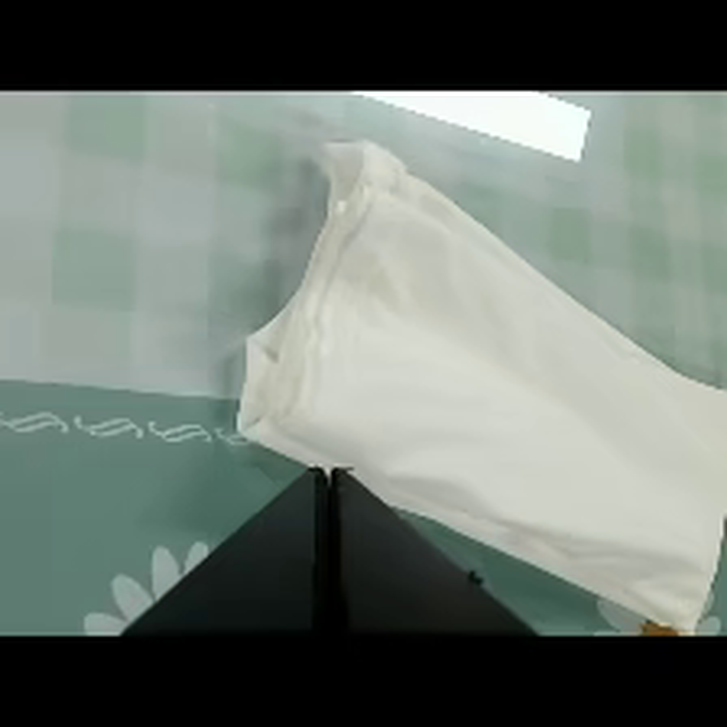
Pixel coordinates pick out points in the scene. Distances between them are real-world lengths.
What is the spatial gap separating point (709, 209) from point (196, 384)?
1.446 feet

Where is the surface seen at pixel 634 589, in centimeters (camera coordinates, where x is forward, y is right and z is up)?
(49.1, 18.7, -13.4)

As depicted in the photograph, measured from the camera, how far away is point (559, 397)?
0.49 m

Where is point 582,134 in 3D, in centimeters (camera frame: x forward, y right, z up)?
(55.5, 17.4, 17.2)

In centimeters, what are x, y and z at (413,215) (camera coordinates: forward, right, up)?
(45.8, 4.4, 9.4)

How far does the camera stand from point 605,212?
55.3 cm

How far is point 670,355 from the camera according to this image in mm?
558

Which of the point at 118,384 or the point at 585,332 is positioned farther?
the point at 585,332

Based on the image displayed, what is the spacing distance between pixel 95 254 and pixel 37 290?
33 millimetres

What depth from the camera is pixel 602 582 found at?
484 millimetres

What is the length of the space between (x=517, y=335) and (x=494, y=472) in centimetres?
8.8

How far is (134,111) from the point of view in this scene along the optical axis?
401 millimetres

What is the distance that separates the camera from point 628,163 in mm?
573

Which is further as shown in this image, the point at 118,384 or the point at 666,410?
the point at 666,410

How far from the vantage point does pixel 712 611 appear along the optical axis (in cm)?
53.1

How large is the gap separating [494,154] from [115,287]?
0.888 feet

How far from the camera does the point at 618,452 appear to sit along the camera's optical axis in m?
0.51

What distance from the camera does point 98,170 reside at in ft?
1.27

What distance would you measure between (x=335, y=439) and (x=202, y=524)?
0.275 feet

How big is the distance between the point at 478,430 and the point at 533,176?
0.19m

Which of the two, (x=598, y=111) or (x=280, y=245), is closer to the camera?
(x=280, y=245)
